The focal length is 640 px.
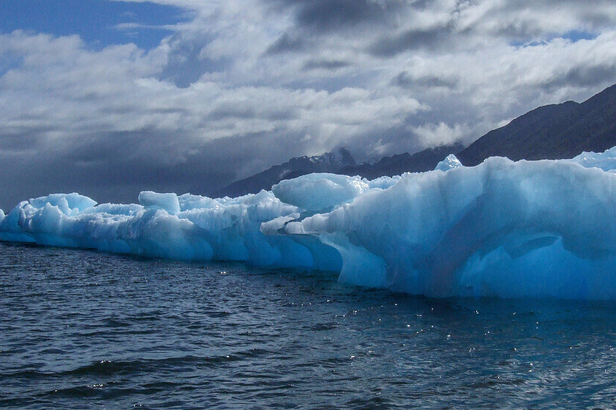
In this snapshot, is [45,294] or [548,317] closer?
[548,317]

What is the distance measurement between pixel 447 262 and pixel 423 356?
5.39 m

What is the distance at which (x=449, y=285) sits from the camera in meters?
14.7

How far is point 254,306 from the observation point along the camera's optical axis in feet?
48.7

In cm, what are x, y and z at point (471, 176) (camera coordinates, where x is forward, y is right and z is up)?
(1398, 364, 63)

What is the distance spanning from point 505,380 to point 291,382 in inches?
105

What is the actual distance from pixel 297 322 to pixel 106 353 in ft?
12.4

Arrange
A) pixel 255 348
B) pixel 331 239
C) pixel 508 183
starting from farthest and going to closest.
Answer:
pixel 331 239 → pixel 508 183 → pixel 255 348

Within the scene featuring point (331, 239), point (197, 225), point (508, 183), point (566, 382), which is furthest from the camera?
point (197, 225)

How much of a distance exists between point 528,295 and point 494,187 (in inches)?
106

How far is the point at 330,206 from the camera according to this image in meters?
20.9

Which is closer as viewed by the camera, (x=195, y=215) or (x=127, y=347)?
(x=127, y=347)

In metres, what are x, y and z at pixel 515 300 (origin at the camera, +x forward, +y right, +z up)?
(13.87, 4.57, -2.11)

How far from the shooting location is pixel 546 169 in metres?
13.2

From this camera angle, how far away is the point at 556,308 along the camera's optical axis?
1256 centimetres

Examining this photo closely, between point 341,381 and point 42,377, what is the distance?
4.05m

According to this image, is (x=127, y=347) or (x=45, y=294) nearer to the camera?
(x=127, y=347)

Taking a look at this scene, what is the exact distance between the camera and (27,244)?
4702 cm

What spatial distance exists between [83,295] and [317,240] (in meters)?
7.67

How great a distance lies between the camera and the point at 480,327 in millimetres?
11015

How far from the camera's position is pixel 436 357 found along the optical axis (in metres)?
9.07

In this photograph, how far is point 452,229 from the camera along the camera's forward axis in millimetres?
14157

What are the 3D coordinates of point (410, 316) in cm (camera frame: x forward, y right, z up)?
(1245, 201, -219)
